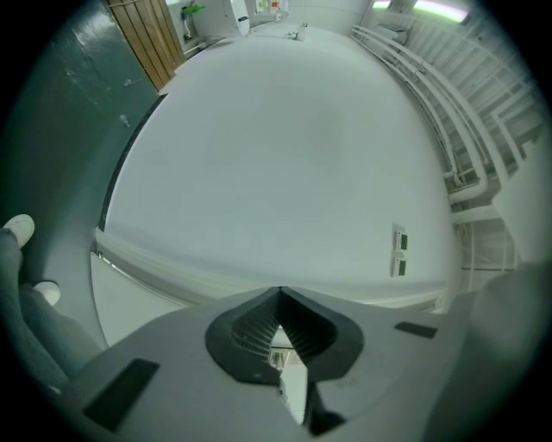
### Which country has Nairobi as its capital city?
Kenya

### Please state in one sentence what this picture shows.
The picture shows a wide-angle view from a gripper facing a large, plain white surface, with pale pipes on the right and part of a person on the left.

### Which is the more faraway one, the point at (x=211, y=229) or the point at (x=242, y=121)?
The point at (x=242, y=121)

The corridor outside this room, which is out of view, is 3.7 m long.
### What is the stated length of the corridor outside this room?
The corridor is stated to be 3.7 m long.

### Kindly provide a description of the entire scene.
A broad, smooth white surface fills the middle of a round, dark-edged view, with a dark gripper at the bottom. Pale pipes run along the right side beneath bright lights, and brown wooden slats appear at the upper left. A person's legs and white shoes are visible on a dark green floor at the left.

